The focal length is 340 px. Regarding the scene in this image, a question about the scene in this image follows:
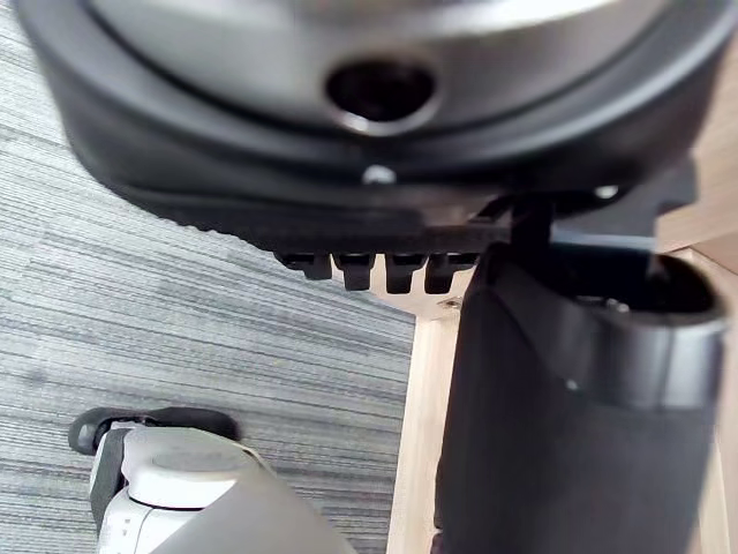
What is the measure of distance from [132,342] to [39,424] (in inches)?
5.76

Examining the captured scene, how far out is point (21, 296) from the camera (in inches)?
17.34

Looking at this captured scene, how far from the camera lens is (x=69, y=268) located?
18.25 inches

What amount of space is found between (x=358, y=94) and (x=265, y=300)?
0.58m

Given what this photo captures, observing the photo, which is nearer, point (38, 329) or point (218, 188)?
point (218, 188)

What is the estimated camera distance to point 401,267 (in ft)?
0.38

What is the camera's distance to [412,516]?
59.9 cm

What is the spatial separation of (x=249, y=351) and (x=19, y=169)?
1.310 ft

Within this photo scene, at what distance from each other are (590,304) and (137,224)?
61.6 centimetres

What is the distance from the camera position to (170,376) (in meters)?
0.49

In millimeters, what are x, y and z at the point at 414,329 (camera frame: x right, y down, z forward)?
(61, 68, 707)

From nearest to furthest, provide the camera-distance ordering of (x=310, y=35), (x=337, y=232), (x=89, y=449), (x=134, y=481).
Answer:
(x=310, y=35)
(x=337, y=232)
(x=134, y=481)
(x=89, y=449)

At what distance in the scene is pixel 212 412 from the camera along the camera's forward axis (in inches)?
19.52

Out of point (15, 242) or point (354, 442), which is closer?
point (15, 242)

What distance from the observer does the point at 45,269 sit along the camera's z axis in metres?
0.45

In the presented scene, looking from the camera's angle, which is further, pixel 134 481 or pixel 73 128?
pixel 134 481

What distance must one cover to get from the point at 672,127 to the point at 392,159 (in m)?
0.04

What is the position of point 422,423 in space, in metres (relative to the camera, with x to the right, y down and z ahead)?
(0.070, 0.233, 0.635)

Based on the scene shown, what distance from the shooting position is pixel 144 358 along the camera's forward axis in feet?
1.59

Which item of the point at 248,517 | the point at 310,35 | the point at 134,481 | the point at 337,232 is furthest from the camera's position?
the point at 134,481

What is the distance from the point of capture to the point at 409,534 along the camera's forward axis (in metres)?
0.59

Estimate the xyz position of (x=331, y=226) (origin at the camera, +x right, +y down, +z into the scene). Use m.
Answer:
(-0.010, -0.013, 0.062)

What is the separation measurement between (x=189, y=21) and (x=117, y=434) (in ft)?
1.60
